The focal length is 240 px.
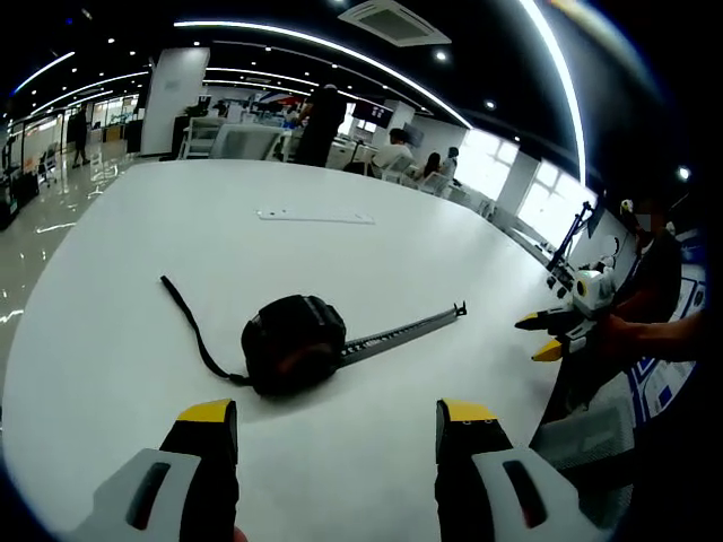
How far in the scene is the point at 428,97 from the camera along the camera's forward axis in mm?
4309

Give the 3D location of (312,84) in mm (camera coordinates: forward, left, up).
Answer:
(4499, 882, 5249)

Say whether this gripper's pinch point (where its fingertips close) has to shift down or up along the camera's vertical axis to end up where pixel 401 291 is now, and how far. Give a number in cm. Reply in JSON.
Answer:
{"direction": "up", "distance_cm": 5.0}

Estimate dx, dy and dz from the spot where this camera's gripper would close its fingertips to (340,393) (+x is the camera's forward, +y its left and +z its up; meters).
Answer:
(0.099, 0.009, -0.044)

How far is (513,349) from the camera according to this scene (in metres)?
0.352

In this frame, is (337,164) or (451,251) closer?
(451,251)

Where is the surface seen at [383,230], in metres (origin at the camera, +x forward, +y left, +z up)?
(0.571, -0.091, 0.137)

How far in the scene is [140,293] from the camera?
21.5 cm

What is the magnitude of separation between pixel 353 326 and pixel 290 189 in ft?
1.632

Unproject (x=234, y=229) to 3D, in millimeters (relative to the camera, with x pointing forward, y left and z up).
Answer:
(381, 197, 100)

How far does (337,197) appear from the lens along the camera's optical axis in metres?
0.681

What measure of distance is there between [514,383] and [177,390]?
0.436m

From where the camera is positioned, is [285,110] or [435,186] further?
[285,110]

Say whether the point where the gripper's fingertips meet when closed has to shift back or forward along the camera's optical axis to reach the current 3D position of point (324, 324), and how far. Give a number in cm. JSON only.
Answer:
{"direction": "forward", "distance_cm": 5.5}

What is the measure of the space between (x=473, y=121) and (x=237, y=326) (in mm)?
6842

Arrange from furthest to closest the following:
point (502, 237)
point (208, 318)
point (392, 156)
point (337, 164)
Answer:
point (337, 164)
point (392, 156)
point (502, 237)
point (208, 318)

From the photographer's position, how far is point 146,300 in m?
0.211

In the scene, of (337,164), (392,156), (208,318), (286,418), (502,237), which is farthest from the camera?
(337,164)

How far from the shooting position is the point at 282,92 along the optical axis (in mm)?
4635

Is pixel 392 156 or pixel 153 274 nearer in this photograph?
pixel 153 274

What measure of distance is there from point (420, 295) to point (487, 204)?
16.855ft

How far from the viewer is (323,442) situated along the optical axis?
0.171 m

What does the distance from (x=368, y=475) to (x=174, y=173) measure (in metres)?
0.850

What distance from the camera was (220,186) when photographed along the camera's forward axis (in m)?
0.524

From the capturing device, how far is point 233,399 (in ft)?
0.575

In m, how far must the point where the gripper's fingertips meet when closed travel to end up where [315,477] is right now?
0.100

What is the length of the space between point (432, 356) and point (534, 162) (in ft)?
19.711
